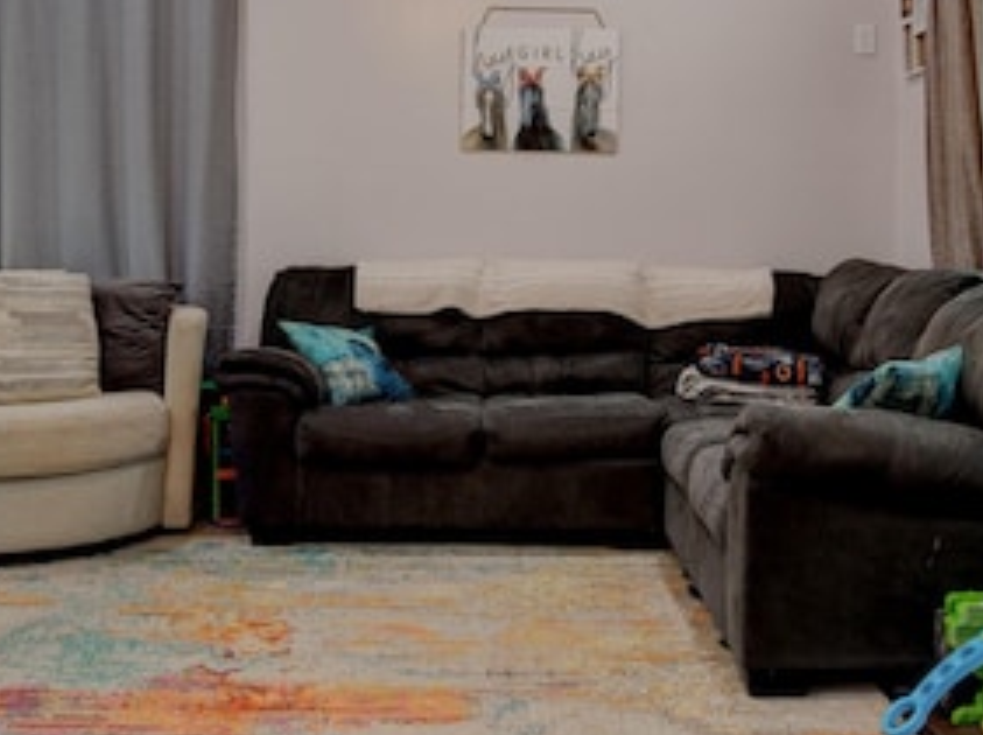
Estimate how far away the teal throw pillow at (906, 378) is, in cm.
294.3
